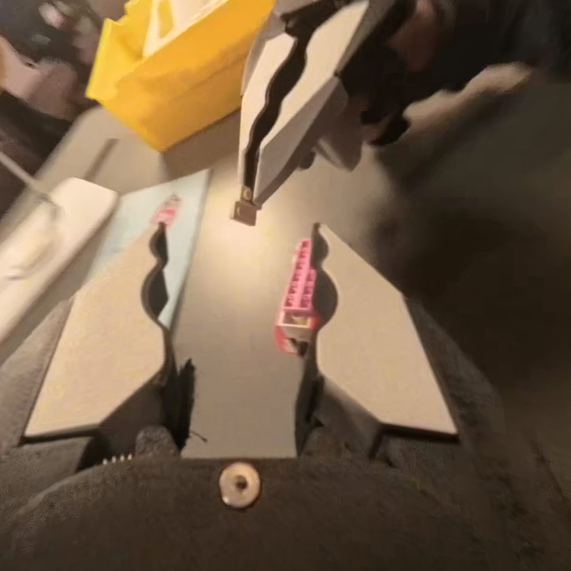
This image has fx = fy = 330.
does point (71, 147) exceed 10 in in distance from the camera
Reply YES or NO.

YES

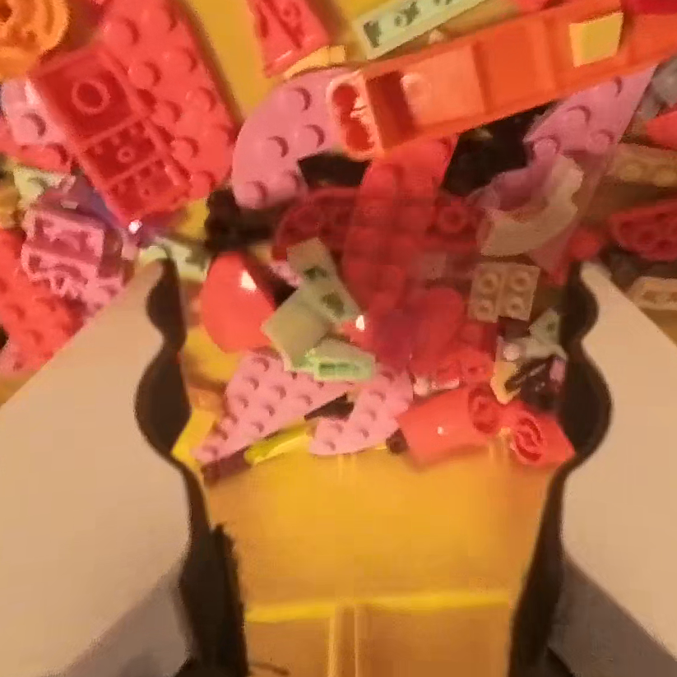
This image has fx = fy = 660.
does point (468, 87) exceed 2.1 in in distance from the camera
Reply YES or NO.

YES

